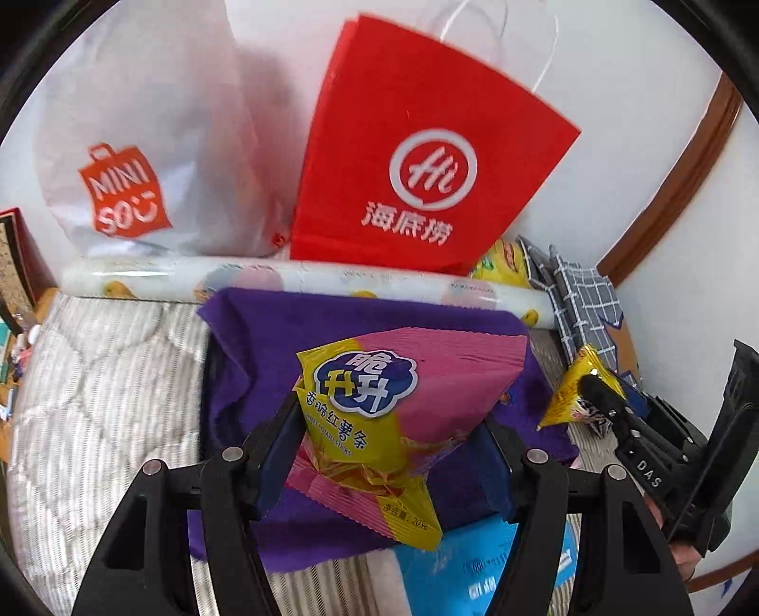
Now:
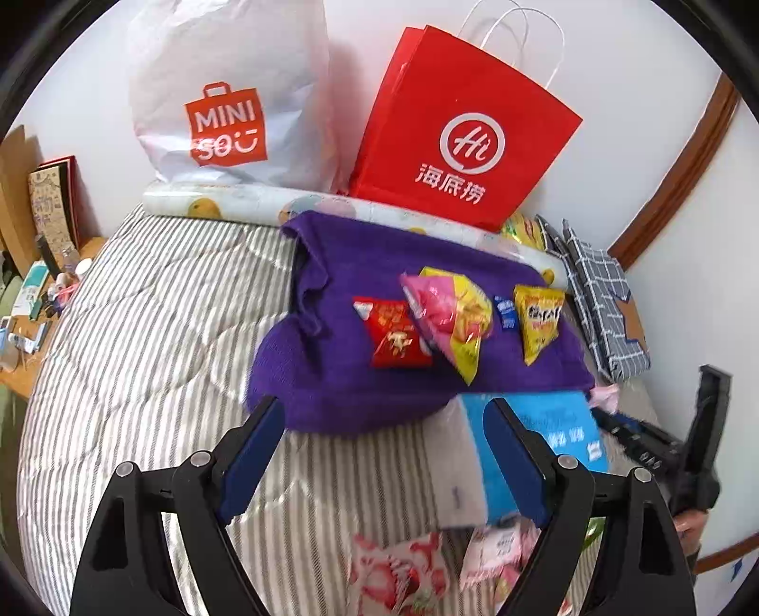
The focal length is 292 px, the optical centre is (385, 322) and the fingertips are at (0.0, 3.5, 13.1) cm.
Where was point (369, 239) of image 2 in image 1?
[302, 315]
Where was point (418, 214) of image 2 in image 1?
[365, 269]
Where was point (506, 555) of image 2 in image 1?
out of view
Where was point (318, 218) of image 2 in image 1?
[237, 296]
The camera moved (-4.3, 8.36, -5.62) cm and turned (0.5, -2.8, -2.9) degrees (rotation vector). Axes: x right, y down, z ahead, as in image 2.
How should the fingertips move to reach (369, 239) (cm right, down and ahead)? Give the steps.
In image 1: (302, 315)
Lens distortion: small
Corrected for the turn = (302, 315) rotated by (-0.5, 2.8, 2.9) degrees = (318, 314)
Shift in y = 314 − 239 = 75 px
Pixels from centre = 314 − 322 = -8 px
Depth = (focal length × move down − pixels from centre × move ahead) ÷ shift = (292 × 8.36 − (-8) × (-5.62)) ÷ 75 = (2441.12 − 44.96) ÷ 75 = 2396.16 ÷ 75 = 31.9 cm
Right of the camera ≈ -1.8 cm
Down from the camera ≈ -9.4 cm
From the fingertips = (right, down, depth) − fingertips = (-1.8, -9.4, 31.9) − (0.0, 3.5, 13.1) = (-1.8, -12.9, 18.8) cm
Between the fingers? no
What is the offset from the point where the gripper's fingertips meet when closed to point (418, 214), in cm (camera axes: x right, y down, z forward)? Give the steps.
In image 1: (365, 269)
Lens distortion: too large to triangulate
Estimated depth ≈ 33.5 cm
Right of the camera ≈ 4.0 cm
Down from the camera ≈ -13.1 cm
From the fingertips = (right, down, depth) − fingertips = (4.0, -13.1, 33.5) − (0.0, 3.5, 13.1) = (4.0, -16.6, 20.4) cm
Between the fingers? no
